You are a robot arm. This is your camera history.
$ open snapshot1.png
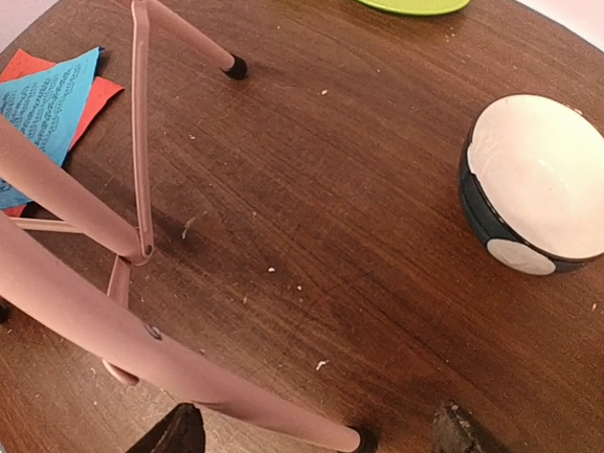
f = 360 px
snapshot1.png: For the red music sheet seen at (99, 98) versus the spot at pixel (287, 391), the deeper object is the red music sheet seen at (99, 98).
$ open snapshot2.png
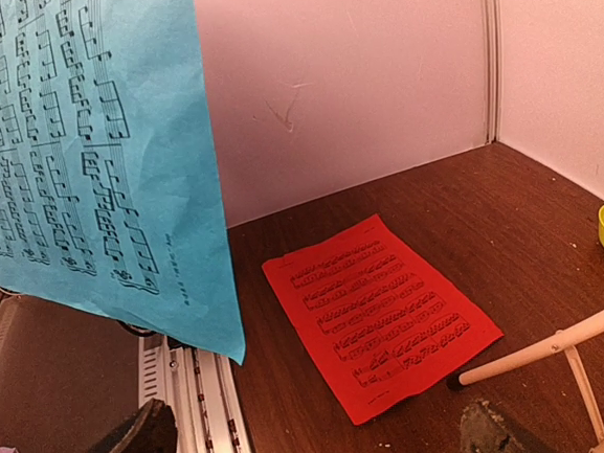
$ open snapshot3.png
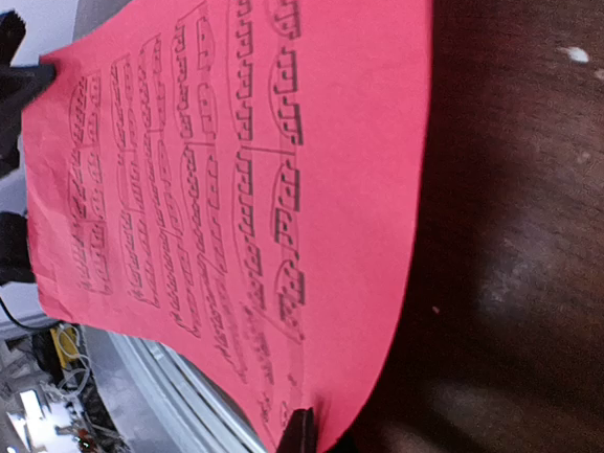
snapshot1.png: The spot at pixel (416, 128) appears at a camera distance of 25cm.
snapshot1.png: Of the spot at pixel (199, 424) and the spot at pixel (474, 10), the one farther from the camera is the spot at pixel (474, 10).
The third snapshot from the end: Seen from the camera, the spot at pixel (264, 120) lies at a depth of 27cm.
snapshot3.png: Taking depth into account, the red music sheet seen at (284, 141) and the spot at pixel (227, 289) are 6cm apart.
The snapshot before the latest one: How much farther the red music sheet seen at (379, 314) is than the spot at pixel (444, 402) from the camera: 12cm.
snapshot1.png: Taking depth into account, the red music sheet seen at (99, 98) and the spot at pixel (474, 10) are 41cm apart.
